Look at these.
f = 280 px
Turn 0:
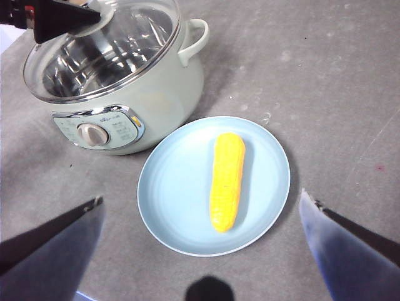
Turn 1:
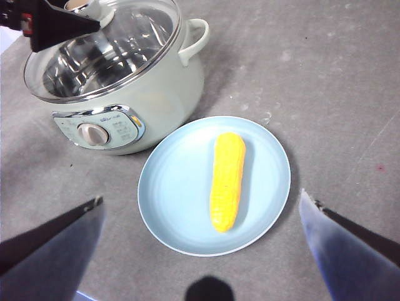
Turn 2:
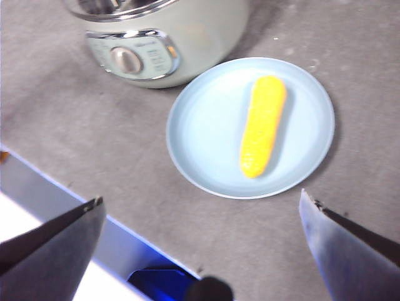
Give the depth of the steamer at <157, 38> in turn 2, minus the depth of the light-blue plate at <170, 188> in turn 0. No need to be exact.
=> -7 cm
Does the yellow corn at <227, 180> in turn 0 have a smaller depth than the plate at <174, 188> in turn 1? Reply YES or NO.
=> YES
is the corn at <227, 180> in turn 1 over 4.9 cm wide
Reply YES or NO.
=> NO
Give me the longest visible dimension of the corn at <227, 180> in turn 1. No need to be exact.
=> About 13 cm
